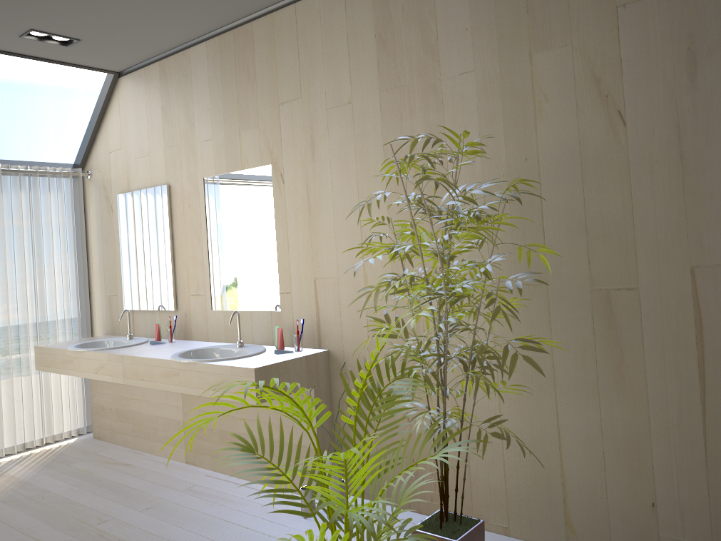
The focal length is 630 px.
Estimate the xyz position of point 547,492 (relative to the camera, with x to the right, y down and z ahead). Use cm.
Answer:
(79, 94, 274)

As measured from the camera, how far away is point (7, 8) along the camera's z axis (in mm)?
3378

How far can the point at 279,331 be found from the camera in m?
3.52

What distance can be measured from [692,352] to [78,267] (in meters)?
4.36

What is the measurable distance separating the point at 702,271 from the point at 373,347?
159 cm

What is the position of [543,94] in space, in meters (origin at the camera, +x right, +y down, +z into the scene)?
(0.77, -0.74, 2.61)

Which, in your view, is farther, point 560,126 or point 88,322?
point 88,322

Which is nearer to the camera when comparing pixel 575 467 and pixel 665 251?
pixel 665 251

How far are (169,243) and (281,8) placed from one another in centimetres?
177

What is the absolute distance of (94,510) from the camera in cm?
350

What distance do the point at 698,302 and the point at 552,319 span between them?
562 millimetres

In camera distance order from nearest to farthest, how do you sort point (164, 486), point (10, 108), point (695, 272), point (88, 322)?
point (695, 272), point (164, 486), point (88, 322), point (10, 108)

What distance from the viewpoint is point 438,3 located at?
289 cm

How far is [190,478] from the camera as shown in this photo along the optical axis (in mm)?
3900

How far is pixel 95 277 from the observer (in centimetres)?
507

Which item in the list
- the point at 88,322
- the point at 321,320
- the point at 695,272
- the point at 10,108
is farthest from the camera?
the point at 10,108

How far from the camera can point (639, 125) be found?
238cm

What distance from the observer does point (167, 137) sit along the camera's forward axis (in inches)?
170

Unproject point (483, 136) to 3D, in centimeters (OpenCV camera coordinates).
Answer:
(50, -54, 254)

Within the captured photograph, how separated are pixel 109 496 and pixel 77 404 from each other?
1.51 metres

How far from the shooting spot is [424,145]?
2.33 m

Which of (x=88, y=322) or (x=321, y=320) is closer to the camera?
(x=321, y=320)

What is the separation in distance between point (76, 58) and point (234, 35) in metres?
1.27
